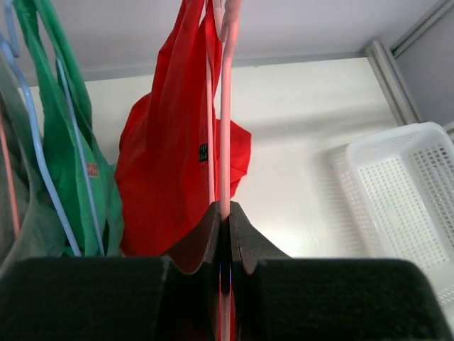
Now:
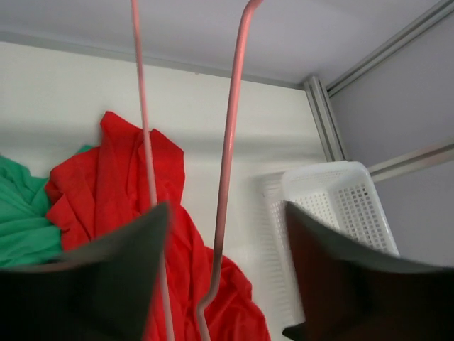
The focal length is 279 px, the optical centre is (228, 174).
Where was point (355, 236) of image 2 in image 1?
[435, 197]
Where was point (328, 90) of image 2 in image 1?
[392, 51]
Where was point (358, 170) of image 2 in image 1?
[432, 131]
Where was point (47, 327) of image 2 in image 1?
on the gripper
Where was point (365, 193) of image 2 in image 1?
[443, 153]
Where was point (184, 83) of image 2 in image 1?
[246, 77]
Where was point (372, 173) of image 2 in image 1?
[448, 131]
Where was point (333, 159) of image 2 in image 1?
[404, 123]
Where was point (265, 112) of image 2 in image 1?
[326, 88]
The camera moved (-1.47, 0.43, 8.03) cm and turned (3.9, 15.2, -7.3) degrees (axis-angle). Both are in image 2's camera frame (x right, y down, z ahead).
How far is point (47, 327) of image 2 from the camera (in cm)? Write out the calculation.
Same point in image 1: it moves with the camera, so can't triangulate
Estimated depth ≈ 5.6 cm
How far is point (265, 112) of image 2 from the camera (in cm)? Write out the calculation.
Same point in image 1: (326, 88)
Lens distortion: small
Without the rotation = (326, 88) rotated by (-3.9, -15.2, 7.3) degrees = (256, 120)
Disparity in x = 256 − 265 = -9 px, too small to triangulate
Estimated depth ≈ 69.2 cm
